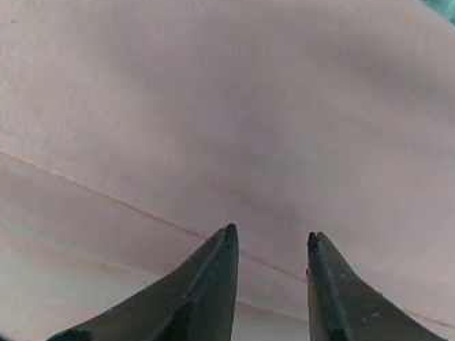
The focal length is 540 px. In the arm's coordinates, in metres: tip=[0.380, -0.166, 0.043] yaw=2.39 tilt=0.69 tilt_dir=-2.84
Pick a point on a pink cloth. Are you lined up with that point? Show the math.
Pink cloth: at (131, 53)
Going straight down, the gripper lands at: (241, 207)
Gap right in the picture ≈ -0.032 m
Gap up in the picture ≈ 0.050 m
Picture right, in the arm's axes = (cos(yaw), sin(yaw)) = (cos(2.39), sin(2.39)) = (-0.731, 0.683)
Picture up, in the arm's axes = (-sin(yaw), cos(yaw)) = (-0.683, -0.731)
Move = gap right × picture right + gap up × picture up = -0.032 × (-0.731, 0.683) + 0.050 × (-0.683, -0.731) = (-0.011, -0.058) m
New position = tip + move = (0.380, -0.166) + (-0.011, -0.058) = (0.369, -0.224) m
Length of the move = √((-0.011)² + (-0.058)²) = 0.059 m
Lined up (within 0.02 m)? 0.059 ≥ 0.02, so no
